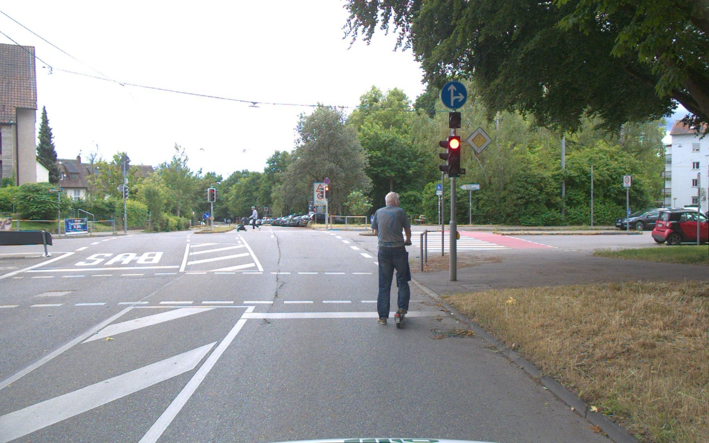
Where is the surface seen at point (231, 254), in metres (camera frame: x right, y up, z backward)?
(-4.44, -1.22, -20.55)

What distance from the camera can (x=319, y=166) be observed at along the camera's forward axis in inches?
2063

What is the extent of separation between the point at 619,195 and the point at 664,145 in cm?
709

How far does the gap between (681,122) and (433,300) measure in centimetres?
873

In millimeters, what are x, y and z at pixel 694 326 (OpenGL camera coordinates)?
(3464, -1077, -6174)

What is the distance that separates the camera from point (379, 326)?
8318mm

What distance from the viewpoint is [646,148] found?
49.0 metres

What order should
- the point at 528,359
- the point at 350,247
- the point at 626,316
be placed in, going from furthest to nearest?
the point at 350,247
the point at 626,316
the point at 528,359

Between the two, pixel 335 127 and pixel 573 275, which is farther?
pixel 335 127

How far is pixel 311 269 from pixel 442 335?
8536mm

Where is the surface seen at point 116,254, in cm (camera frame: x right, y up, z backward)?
(-860, -124, -2099)

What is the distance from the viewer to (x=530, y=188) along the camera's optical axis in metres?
43.4

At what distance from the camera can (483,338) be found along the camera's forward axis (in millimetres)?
7653

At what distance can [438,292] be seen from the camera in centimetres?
1152

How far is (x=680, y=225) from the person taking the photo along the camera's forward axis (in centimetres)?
2627

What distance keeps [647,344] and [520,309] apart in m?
2.55

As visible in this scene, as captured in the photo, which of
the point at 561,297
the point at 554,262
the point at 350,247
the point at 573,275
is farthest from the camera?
the point at 350,247

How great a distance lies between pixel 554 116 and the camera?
1771 cm

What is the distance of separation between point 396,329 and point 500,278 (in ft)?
19.1

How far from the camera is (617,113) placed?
1895 cm

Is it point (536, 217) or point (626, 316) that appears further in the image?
point (536, 217)

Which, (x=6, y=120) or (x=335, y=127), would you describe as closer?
(x=6, y=120)

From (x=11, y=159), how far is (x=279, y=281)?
37.7 meters
